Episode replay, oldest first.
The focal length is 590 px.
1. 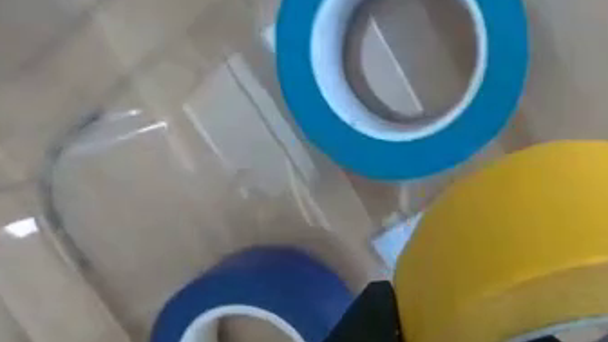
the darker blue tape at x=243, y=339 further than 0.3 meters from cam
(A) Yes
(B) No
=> (B) No
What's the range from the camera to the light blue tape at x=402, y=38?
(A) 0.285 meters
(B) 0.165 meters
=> (B) 0.165 meters
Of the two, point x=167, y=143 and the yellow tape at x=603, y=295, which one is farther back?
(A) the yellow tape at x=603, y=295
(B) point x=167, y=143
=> (B) point x=167, y=143
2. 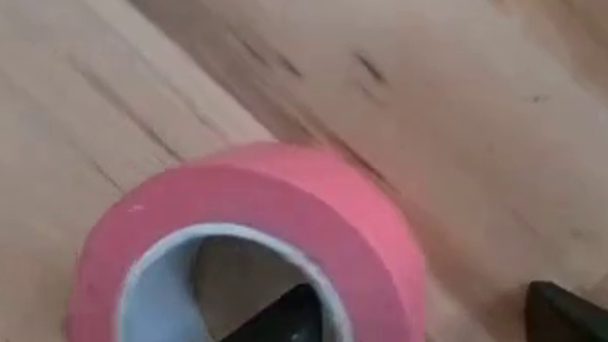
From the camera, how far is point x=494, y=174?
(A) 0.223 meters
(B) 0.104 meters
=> (B) 0.104 meters
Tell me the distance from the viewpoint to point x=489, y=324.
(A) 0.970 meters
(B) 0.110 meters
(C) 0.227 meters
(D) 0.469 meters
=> (B) 0.110 meters
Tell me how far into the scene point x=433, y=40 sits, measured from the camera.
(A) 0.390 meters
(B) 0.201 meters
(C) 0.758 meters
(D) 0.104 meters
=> (D) 0.104 meters
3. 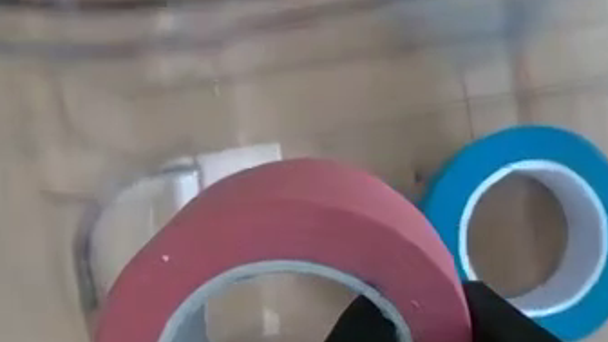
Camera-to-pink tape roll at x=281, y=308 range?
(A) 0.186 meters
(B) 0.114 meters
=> (A) 0.186 meters
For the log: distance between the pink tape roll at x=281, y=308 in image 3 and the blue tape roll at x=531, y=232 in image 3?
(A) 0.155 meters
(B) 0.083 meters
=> (B) 0.083 meters
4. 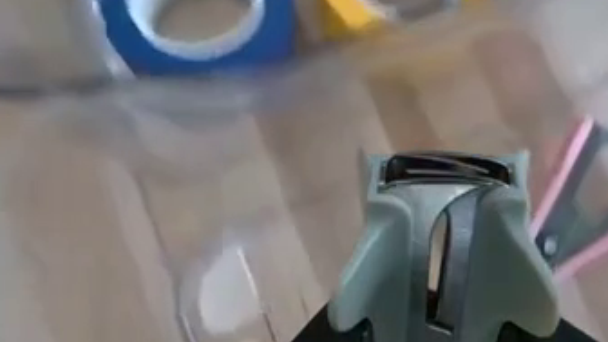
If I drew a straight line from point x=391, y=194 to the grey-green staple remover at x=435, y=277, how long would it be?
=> 0.016 meters
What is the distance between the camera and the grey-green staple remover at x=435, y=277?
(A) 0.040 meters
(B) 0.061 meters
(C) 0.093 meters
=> (C) 0.093 meters
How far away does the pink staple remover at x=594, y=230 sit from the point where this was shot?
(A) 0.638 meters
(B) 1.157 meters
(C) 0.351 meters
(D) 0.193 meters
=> (D) 0.193 meters
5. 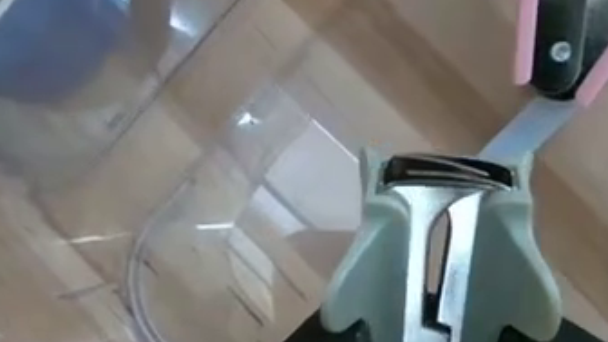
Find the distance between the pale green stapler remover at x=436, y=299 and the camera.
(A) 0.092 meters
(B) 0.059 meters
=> (A) 0.092 meters
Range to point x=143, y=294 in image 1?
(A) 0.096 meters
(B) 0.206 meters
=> (B) 0.206 meters
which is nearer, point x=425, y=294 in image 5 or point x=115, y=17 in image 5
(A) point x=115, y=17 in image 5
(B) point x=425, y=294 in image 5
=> (B) point x=425, y=294 in image 5
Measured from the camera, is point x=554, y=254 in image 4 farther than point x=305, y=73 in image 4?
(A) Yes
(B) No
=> (B) No
